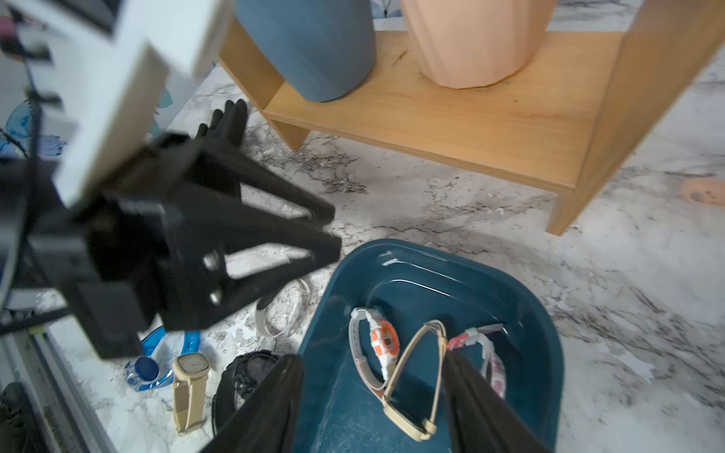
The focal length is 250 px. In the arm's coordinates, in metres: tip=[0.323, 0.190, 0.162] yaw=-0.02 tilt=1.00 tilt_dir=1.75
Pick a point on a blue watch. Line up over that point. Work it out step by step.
Blue watch: at (142, 369)
Spot straight below the gripper: (417, 372)
Offset right in the image ≈ -0.314 m
Offset up in the image ≈ 0.002 m
Image right, in the arm's axes = (cos(yaw), sin(yaw)) = (cos(-0.02), sin(-0.02)) = (1.000, -0.020)
Image up, in the arm's axes = (-sin(yaw), cos(yaw)) = (0.020, 1.000)
Move = offset right × image right + offset up × image up = -0.314 × (1.000, -0.020) + 0.002 × (0.020, 1.000) = (-0.314, 0.008) m
New position = tip + move = (0.323, 0.190) + (-0.314, 0.008) = (0.009, 0.198) m
Length of the move = √((-0.314)² + 0.008²) = 0.314 m
Lined up before moving (within 0.02 m)? 0.314 ≥ 0.02, so no
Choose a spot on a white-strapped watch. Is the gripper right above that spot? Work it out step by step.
White-strapped watch: at (383, 335)
Spot straight below the gripper: (417, 372)
Offset right in the image ≈ -0.022 m
Offset up in the image ≈ 0.026 m
Image right, in the arm's axes = (cos(yaw), sin(yaw)) = (cos(-0.02), sin(-0.02)) = (1.000, -0.020)
Image up, in the arm's axes = (-sin(yaw), cos(yaw)) = (0.020, 1.000)
Move = offset right × image right + offset up × image up = -0.022 × (1.000, -0.020) + 0.026 × (0.020, 1.000) = (-0.021, 0.026) m
New position = tip + move = (0.323, 0.190) + (-0.021, 0.026) = (0.302, 0.216) m
Length of the move = √((-0.021)² + 0.026²) = 0.033 m
Lined up (within 0.02 m)? 0.033 ≥ 0.02, so no
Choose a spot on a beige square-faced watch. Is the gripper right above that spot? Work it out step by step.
Beige square-faced watch: at (190, 367)
Spot straight below the gripper: (417, 372)
Offset right in the image ≈ -0.242 m
Offset up in the image ≈ 0.003 m
Image right, in the arm's axes = (cos(yaw), sin(yaw)) = (cos(-0.02), sin(-0.02)) = (1.000, -0.020)
Image up, in the arm's axes = (-sin(yaw), cos(yaw)) = (0.020, 1.000)
Move = offset right × image right + offset up × image up = -0.242 × (1.000, -0.020) + 0.003 × (0.020, 1.000) = (-0.242, 0.008) m
New position = tip + move = (0.323, 0.190) + (-0.242, 0.008) = (0.081, 0.198) m
Length of the move = √((-0.242)² + 0.008²) = 0.242 m
Lined up (within 0.02 m)? 0.242 ≥ 0.02, so no
